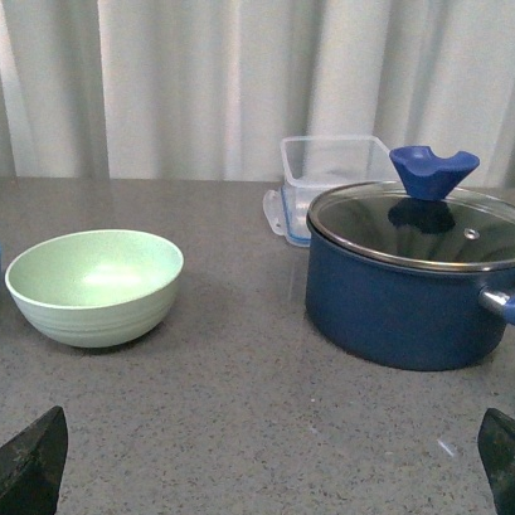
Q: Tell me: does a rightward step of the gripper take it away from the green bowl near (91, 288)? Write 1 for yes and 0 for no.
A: 1
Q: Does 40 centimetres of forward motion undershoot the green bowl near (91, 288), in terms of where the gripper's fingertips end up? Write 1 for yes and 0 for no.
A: 0
